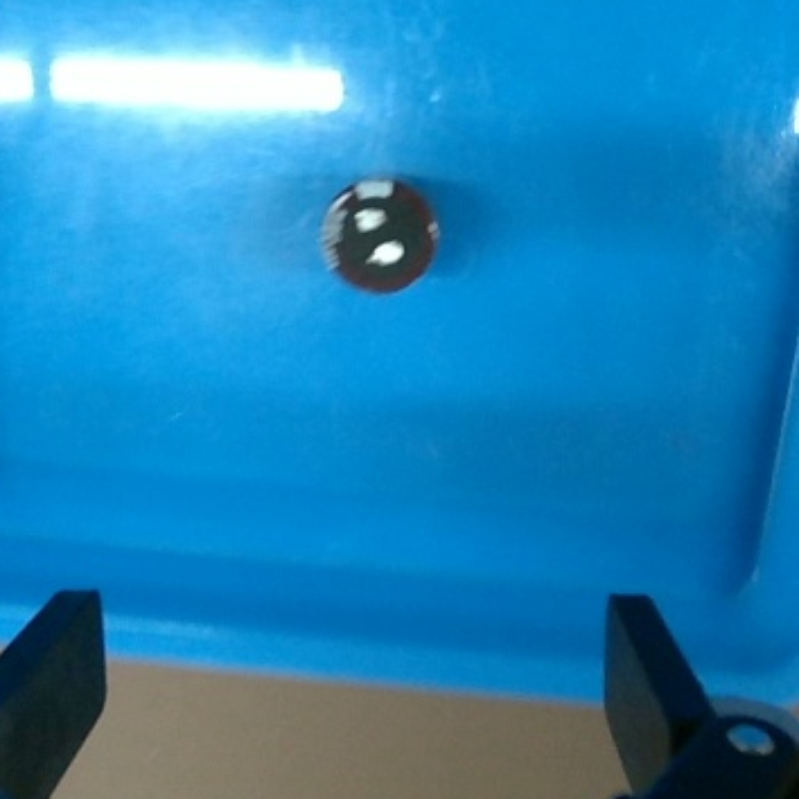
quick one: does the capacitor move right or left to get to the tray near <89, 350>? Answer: left
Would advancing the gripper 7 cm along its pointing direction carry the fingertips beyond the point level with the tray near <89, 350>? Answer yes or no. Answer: no
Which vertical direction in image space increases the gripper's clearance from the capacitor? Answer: down
